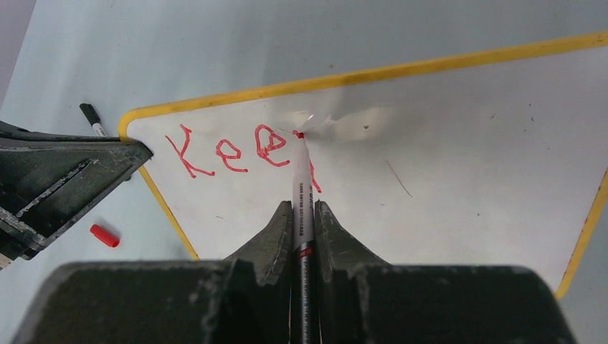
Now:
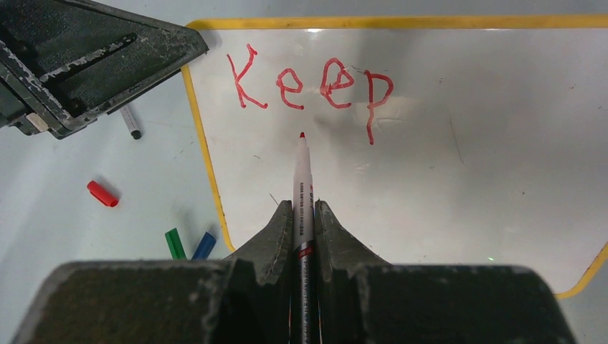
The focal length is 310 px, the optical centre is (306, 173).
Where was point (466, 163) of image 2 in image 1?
[414, 196]
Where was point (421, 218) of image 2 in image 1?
[387, 248]
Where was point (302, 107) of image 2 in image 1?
[247, 170]
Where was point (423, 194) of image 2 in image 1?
[382, 228]
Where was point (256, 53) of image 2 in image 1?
[190, 131]
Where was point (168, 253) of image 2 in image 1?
hidden
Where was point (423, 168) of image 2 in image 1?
[374, 206]
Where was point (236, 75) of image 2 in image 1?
[179, 152]
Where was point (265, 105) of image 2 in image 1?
[213, 173]
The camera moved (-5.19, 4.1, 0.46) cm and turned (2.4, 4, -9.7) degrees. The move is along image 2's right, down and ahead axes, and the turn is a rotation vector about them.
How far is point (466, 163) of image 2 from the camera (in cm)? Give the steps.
Match in image 1: (414, 196)
Lens distortion: small
Without the rotation = (414, 196) rotated by (-2.4, -4, 9.7) degrees = (384, 224)
Parallax in x = 384 − 466 = -82 px
Pixels from centre = 384 − 306 = 78 px
Depth = (focal length × move right − pixels from centre × move ahead) / parallax = (310 × (-5.19) − 78 × 0.46) / (-82) = (-1608.9 − 35.88) / (-82) = -1644.78 / (-82) = 20.1 cm
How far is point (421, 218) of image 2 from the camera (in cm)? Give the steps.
Match in image 1: (387, 248)
Lens distortion: small
Without the rotation = (387, 248) rotated by (-2.4, -4, 9.7) degrees = (350, 271)
Parallax in x = 350 − 421 = -71 px
Pixels from centre = 350 − 306 = 44 px
Depth = (focal length × move right − pixels from centre × move ahead) / parallax = (310 × (-5.19) − 44 × 0.46) / (-71) = (-1608.9 − 20.24) / (-71) = -1629.14 / (-71) = 22.9 cm
